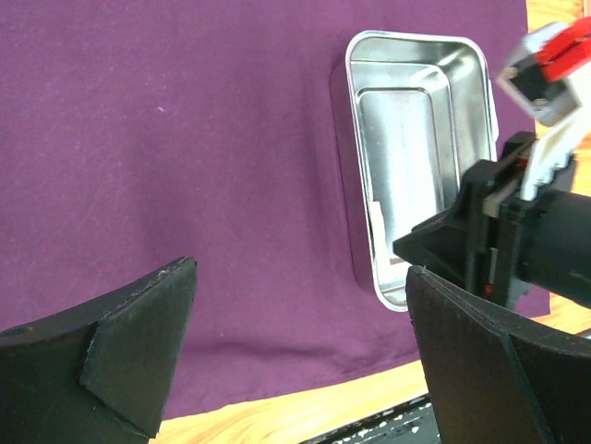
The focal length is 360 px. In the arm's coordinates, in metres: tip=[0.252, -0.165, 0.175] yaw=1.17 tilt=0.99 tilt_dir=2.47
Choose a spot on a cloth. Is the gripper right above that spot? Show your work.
Cloth: at (167, 127)
Where the gripper would land: (229, 257)
Gap right in the picture ≈ -0.052 m
Gap up in the picture ≈ 0.101 m
Picture right, in the arm's axes = (cos(yaw), sin(yaw)) = (cos(1.17), sin(1.17)) = (0.390, 0.921)
Picture up, in the arm's axes = (-sin(yaw), cos(yaw)) = (-0.921, 0.390)
Move = gap right × picture right + gap up × picture up = -0.052 × (0.390, 0.921) + 0.101 × (-0.921, 0.390) = (-0.113, -0.009) m
Target = tip + move = (0.252, -0.165) + (-0.113, -0.009) = (0.139, -0.174) m
Length of the move = √((-0.113)² + (-0.009)²) = 0.113 m
Lined up (within 0.02 m)? 0.113 ≥ 0.02, so no
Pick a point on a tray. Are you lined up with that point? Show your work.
Tray: at (413, 105)
Where the gripper would land: (229, 257)
Gap right in the picture ≈ 0.182 m
Gap up in the picture ≈ 0.157 m
Picture right, in the arm's axes = (cos(yaw), sin(yaw)) = (cos(1.17), sin(1.17)) = (0.390, 0.921)
Picture up, in the arm's axes = (-sin(yaw), cos(yaw)) = (-0.921, 0.390)
Move = gap right × picture right + gap up × picture up = 0.182 × (0.390, 0.921) + 0.157 × (-0.921, 0.390) = (-0.074, 0.229) m
Target = tip + move = (0.252, -0.165) + (-0.074, 0.229) = (0.178, 0.064) m
Length of the move = √((-0.074)² + 0.229²) = 0.241 m
Lined up (within 0.02 m)? 0.241 ≥ 0.02, so no
